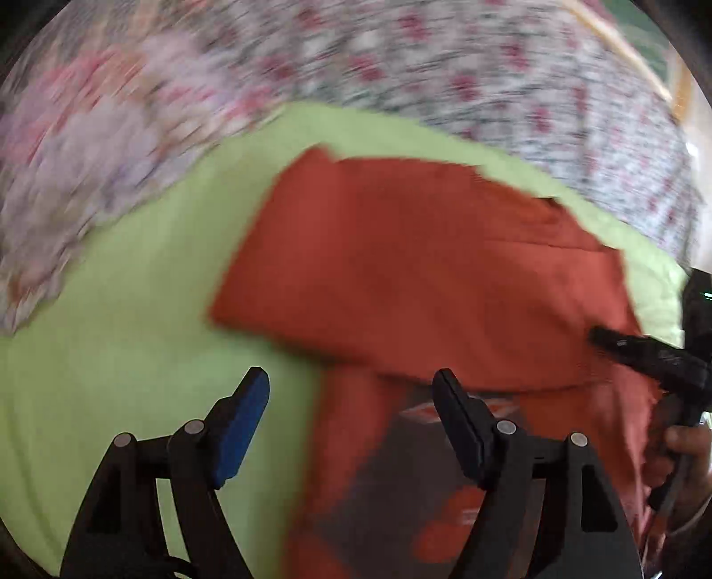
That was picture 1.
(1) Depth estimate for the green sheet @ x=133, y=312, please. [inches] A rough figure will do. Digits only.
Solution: 6
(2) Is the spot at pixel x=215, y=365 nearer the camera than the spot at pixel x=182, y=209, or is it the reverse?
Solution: spot at pixel x=215, y=365
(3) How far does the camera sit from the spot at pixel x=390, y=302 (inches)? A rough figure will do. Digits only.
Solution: 7
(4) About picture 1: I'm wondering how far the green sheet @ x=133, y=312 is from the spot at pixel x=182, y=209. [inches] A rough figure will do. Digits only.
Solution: 5
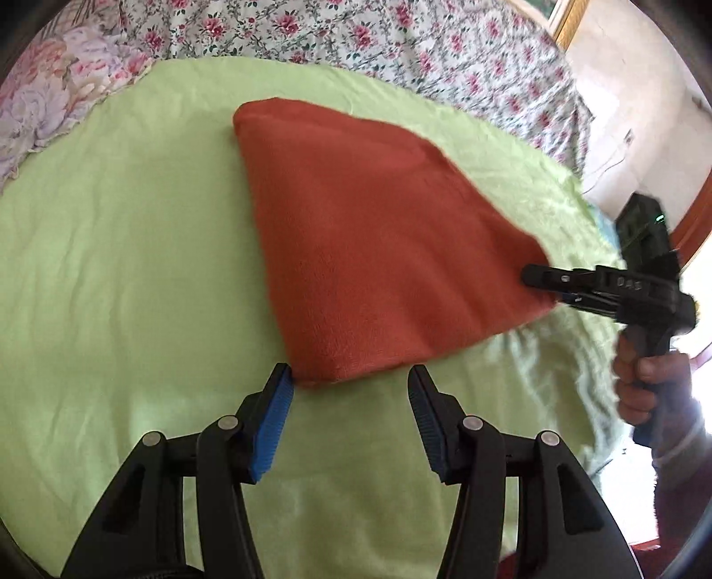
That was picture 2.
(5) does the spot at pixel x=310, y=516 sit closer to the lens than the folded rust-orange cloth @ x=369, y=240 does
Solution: yes
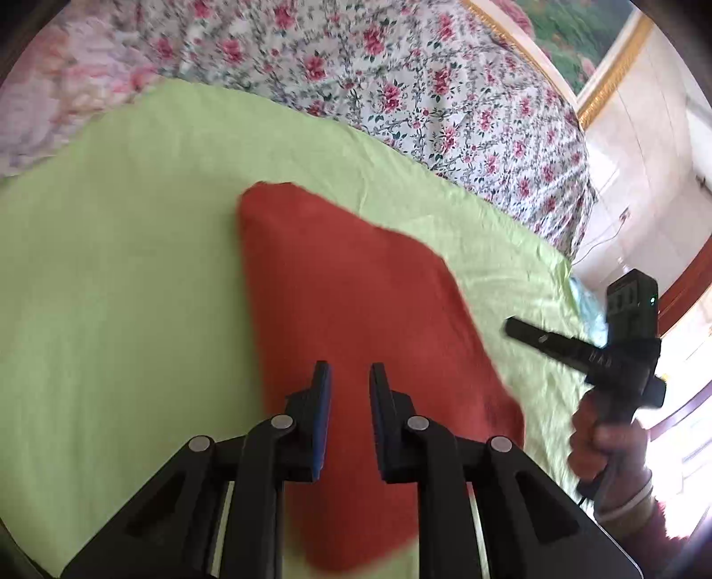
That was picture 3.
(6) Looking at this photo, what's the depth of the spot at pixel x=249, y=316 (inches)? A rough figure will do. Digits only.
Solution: 8
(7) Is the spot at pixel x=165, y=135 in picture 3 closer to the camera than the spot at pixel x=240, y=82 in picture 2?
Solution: yes
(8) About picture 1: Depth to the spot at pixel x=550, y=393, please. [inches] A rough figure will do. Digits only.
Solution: 7
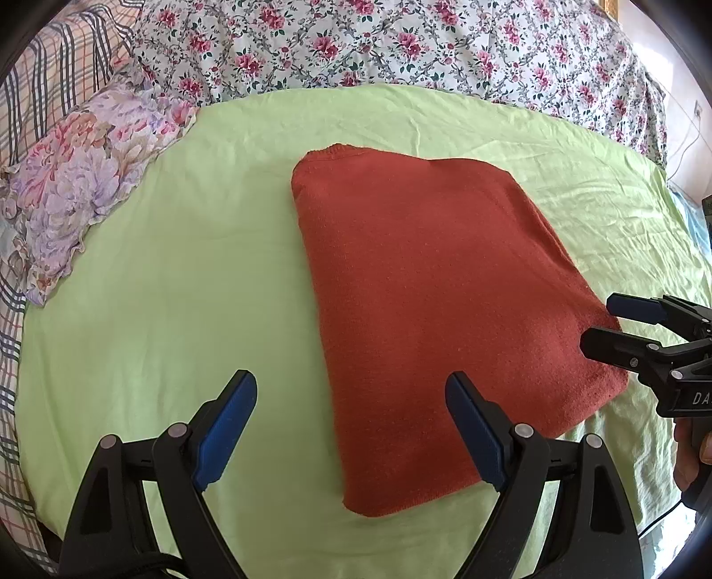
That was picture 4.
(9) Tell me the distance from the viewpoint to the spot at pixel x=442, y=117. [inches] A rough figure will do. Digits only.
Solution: 14
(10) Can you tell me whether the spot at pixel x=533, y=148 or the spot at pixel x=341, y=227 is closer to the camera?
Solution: spot at pixel x=341, y=227
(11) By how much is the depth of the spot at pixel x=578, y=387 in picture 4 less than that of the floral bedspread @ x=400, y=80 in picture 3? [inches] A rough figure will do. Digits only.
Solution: 8
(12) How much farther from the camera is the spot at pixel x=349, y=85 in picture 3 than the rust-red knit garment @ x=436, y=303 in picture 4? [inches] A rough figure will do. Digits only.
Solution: 7
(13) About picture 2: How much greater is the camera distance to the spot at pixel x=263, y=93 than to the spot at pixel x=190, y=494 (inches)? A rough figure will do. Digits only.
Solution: 9
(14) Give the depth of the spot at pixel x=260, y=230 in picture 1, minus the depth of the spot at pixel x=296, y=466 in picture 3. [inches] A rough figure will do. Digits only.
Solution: 5
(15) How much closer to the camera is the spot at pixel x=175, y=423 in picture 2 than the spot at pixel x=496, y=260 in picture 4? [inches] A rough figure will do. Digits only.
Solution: 4
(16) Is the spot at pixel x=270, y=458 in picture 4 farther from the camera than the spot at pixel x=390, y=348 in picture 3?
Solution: no
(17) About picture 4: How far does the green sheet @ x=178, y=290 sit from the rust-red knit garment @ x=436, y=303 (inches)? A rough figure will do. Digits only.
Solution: 9
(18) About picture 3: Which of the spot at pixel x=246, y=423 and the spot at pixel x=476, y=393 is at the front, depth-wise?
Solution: spot at pixel x=246, y=423
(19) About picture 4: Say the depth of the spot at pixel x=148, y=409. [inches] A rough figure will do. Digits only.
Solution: 6
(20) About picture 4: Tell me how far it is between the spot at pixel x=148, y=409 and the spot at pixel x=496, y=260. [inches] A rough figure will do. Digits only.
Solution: 12
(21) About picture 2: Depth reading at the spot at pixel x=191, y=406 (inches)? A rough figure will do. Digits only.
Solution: 4
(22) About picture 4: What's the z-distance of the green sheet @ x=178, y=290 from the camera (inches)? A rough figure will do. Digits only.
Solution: 9
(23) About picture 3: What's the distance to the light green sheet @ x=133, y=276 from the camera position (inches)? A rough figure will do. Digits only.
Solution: 7
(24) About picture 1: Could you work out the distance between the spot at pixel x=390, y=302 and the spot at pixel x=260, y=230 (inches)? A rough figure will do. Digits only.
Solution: 4
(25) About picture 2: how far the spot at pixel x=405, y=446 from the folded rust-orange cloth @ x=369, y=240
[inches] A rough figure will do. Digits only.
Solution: 5
